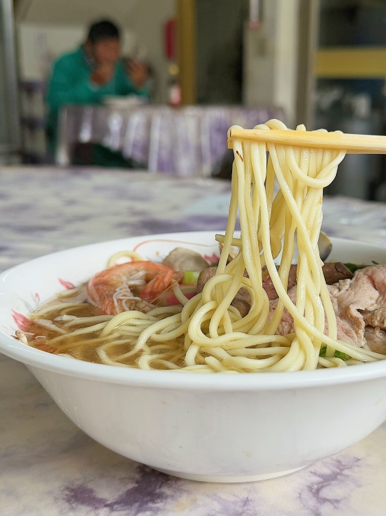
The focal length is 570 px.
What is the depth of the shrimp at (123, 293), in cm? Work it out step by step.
Edges: (89, 301), (173, 270)
Real size: about 4.6 cm
Apparent size = sqrt((173 - 89)^2 + (301 - 270)^2) = 90 px
Distance from the camera = focal length * real size / apparent size = 570 * 4.6 / 90 = 29.1 cm
